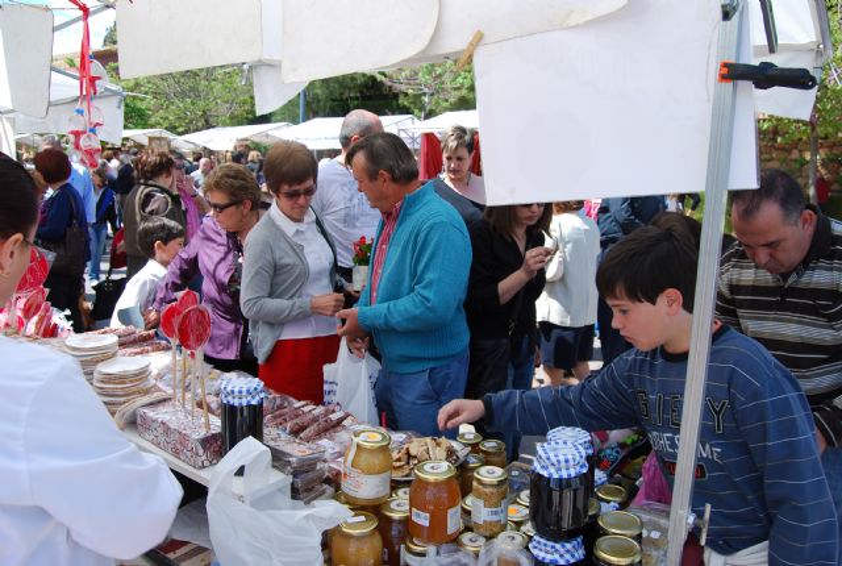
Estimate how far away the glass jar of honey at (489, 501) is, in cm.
181.1
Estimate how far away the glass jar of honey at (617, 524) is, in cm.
164.7
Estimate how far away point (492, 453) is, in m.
2.178
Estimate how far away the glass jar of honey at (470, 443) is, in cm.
223.0
